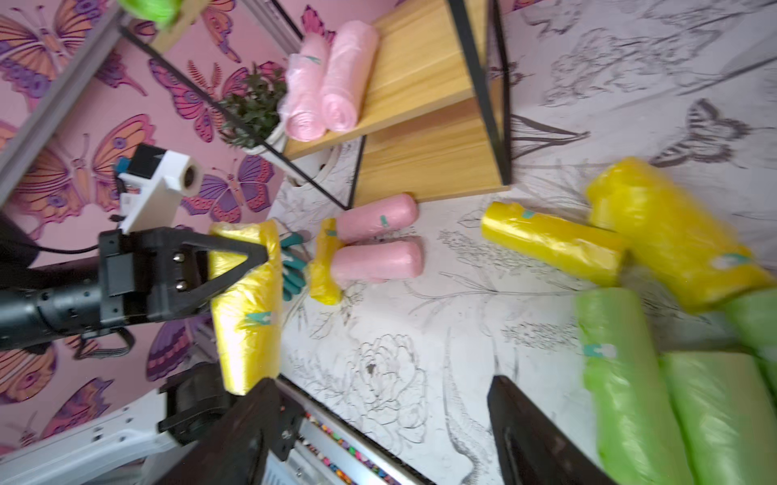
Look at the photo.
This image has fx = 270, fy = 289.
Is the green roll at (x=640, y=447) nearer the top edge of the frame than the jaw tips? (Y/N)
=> N.
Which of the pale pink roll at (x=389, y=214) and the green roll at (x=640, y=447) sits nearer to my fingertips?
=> The nearer one: the green roll.
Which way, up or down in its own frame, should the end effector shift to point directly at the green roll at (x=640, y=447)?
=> Shift down.
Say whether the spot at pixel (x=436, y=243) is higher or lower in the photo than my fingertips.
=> In the photo, the spot at pixel (x=436, y=243) appears higher than the fingertips.
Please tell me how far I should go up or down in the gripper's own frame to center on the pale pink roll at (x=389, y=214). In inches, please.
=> It's 3in down.
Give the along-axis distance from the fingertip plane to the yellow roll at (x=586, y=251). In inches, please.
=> Something like 7in.
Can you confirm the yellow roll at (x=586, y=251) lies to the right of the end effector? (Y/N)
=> Y
